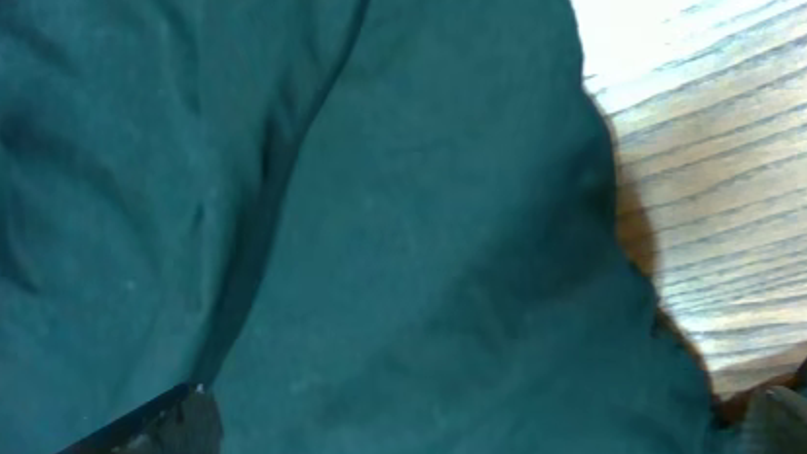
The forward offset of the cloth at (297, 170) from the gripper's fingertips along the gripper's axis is 196 mm.
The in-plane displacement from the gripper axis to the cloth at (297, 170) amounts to 85 mm left and 42 mm down.
